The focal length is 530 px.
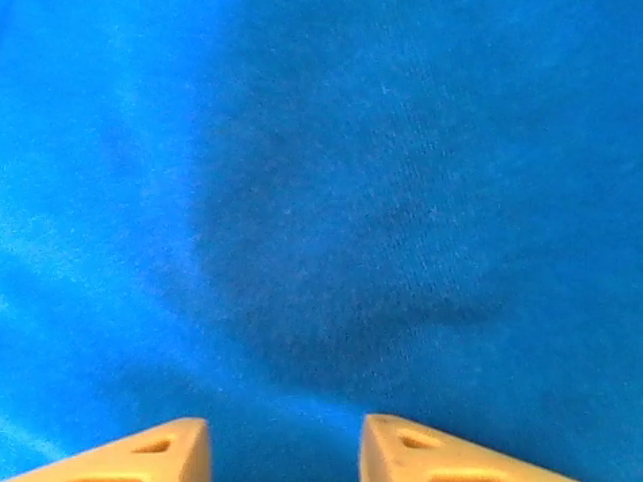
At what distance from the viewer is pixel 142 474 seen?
70 millimetres

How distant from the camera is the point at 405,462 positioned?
7.4 cm

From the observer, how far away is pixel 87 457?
0.073 metres

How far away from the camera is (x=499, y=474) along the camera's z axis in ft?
0.236

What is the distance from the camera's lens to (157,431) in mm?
82

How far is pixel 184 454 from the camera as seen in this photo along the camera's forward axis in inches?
2.95

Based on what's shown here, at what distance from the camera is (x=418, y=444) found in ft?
0.270
